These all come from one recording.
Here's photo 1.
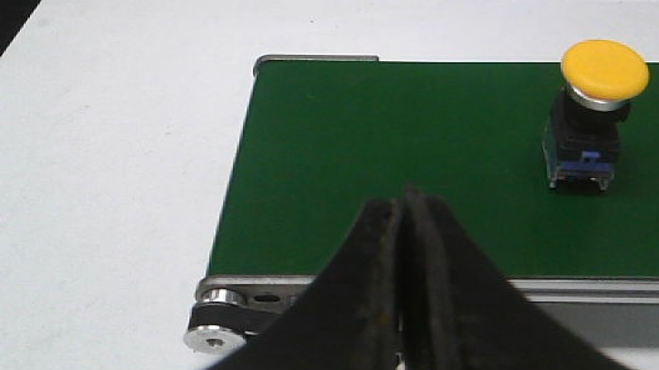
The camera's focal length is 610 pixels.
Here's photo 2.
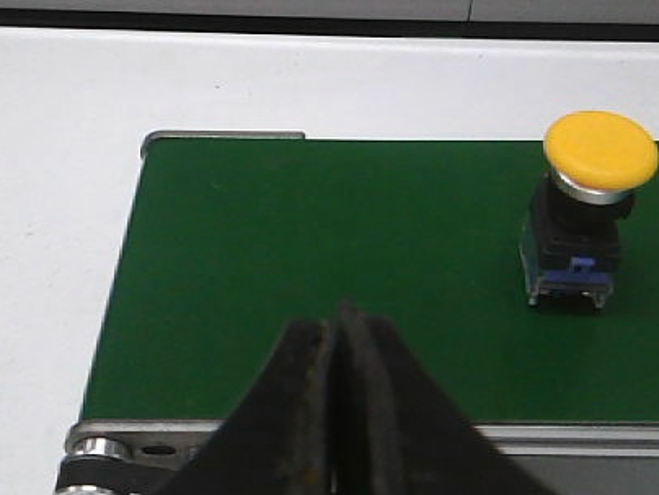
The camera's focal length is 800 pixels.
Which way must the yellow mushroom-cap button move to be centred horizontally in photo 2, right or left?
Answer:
left
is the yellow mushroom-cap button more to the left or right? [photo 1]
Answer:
right
